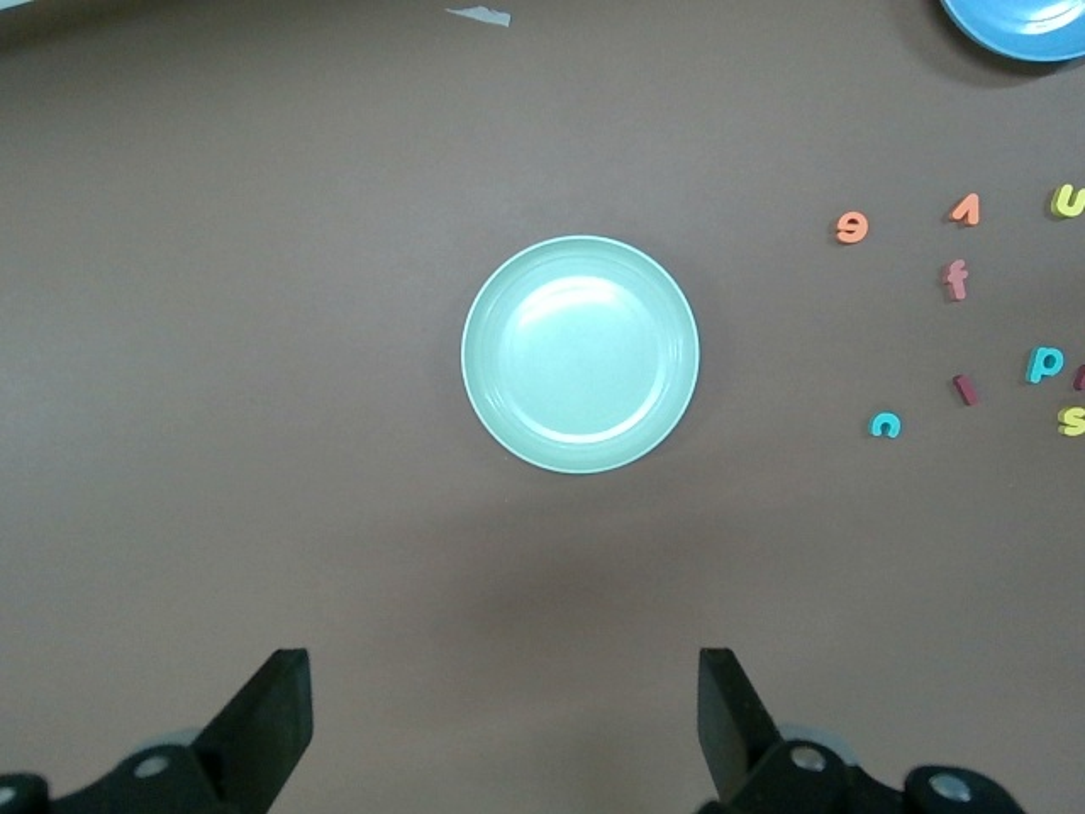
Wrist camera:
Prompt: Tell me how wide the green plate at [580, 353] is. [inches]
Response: about 7.7 inches

